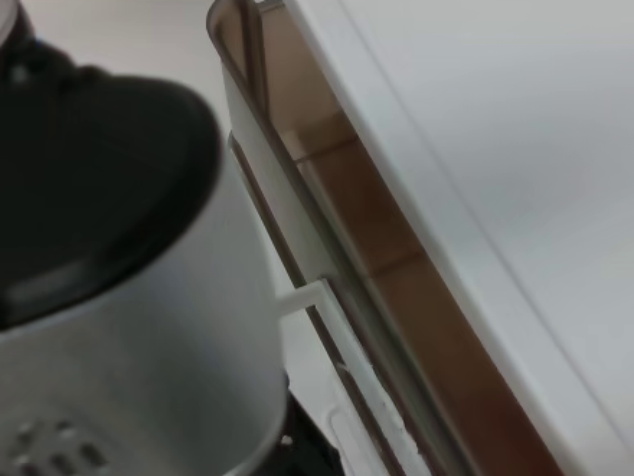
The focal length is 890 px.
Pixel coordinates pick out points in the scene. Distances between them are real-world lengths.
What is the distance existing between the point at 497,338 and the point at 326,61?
107mm

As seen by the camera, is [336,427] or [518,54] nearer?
[518,54]

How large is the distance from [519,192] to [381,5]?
0.272ft

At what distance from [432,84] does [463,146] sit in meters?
0.025

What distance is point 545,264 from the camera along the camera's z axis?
0.265 meters

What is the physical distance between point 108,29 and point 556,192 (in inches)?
18.08

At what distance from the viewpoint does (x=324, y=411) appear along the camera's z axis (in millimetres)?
527

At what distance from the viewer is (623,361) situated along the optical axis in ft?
0.829

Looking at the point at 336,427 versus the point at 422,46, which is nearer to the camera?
the point at 422,46

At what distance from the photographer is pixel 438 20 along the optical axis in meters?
0.306

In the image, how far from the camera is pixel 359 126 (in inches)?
11.41

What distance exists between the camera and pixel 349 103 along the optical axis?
28.9 cm

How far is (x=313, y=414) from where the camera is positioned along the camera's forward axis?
1.728 feet

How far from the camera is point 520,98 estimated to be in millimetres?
292

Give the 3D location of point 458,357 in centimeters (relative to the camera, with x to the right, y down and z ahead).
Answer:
(4.8, 4.1, 30.9)

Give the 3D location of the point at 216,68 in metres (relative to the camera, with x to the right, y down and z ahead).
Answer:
(-0.072, -0.121, 0.638)

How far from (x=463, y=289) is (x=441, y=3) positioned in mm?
106

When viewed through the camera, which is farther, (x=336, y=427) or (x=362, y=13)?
(x=336, y=427)

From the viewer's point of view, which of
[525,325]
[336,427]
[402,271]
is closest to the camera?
[525,325]

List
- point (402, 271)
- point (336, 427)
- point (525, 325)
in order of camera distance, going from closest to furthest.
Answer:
point (525, 325), point (402, 271), point (336, 427)

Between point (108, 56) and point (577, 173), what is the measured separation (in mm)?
443

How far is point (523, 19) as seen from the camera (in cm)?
30.7

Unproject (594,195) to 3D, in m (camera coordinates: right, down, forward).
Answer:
(0.083, -0.013, 0.277)
